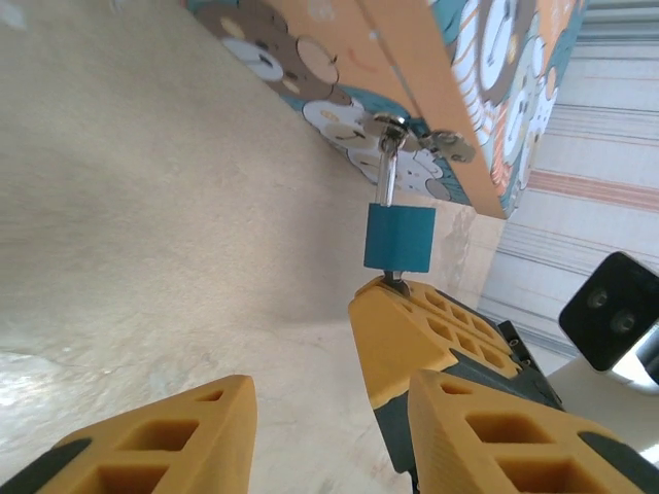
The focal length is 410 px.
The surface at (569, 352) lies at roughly 22.6 inches from the camera.
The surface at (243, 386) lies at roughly 3.3 inches from the camera.
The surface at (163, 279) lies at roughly 5.1 inches from the camera.
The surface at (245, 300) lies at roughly 6.5 inches from the camera.
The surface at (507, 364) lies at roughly 6.2 inches from the camera.
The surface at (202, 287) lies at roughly 5.6 inches from the camera.
